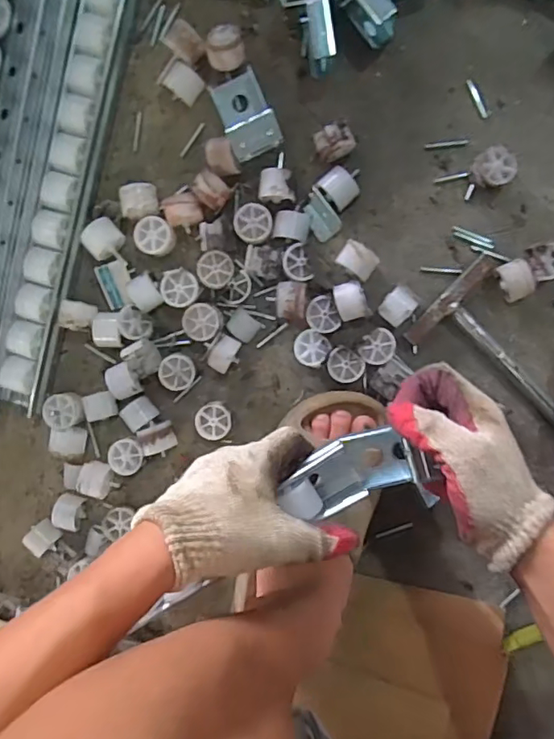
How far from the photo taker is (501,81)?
0.494 metres

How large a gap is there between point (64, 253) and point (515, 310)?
43.2 centimetres

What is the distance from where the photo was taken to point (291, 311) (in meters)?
0.493

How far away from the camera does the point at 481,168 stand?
0.478m

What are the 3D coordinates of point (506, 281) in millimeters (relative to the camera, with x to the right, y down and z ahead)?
(207, -79, 482)

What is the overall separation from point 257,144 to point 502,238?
24.5 centimetres

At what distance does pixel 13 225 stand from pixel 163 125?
0.565ft

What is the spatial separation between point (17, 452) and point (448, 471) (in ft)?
1.447

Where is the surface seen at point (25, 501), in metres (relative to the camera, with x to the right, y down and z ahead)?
(-0.266, 0.139, 0.566)

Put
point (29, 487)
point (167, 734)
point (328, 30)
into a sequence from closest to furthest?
point (167, 734), point (328, 30), point (29, 487)

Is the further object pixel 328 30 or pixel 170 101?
pixel 170 101

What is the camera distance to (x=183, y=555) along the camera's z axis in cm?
31.6

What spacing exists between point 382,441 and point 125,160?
0.368 m

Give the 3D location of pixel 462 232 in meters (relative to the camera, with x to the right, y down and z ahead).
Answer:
(0.176, -0.130, 0.506)

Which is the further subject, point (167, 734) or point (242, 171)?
point (242, 171)

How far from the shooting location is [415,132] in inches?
19.82

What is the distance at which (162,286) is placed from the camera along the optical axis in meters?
0.512

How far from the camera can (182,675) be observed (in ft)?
0.791

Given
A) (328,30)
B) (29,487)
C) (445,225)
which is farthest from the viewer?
(29,487)

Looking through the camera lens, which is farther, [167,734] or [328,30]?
[328,30]

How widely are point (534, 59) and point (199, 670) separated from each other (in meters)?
0.552

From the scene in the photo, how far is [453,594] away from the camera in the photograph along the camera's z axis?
52.7cm

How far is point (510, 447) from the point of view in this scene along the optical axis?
1.155 feet
